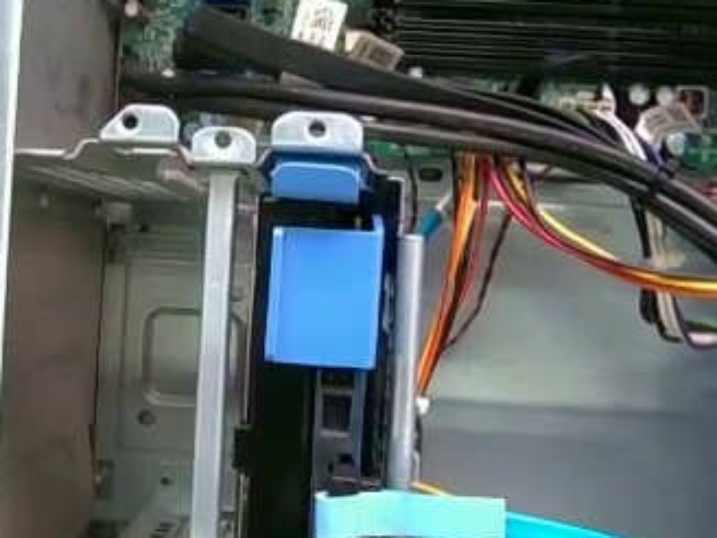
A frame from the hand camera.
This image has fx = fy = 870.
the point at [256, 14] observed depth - 303 millimetres
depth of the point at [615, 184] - 248 millimetres
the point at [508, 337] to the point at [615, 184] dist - 91 millimetres
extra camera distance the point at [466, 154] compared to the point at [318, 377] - 74 millimetres
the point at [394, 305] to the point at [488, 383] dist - 156 millimetres
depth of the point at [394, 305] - 176 millimetres
